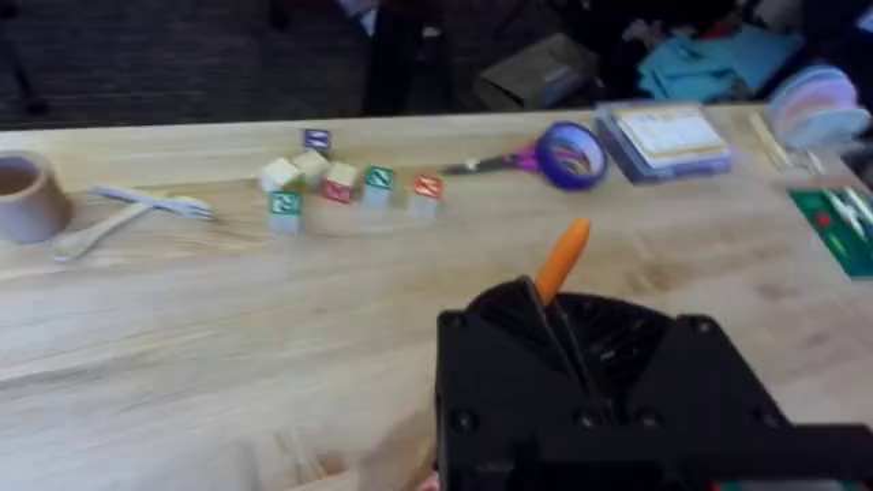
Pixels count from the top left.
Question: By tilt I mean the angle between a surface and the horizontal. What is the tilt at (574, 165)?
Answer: 13 deg

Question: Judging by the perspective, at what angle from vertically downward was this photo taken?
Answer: 35 deg

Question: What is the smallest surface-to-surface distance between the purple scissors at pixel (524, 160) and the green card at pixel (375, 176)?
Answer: 3.1 in

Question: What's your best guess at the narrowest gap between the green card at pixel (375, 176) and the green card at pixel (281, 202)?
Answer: 2.9 in

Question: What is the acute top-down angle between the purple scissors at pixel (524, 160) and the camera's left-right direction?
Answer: 14 deg

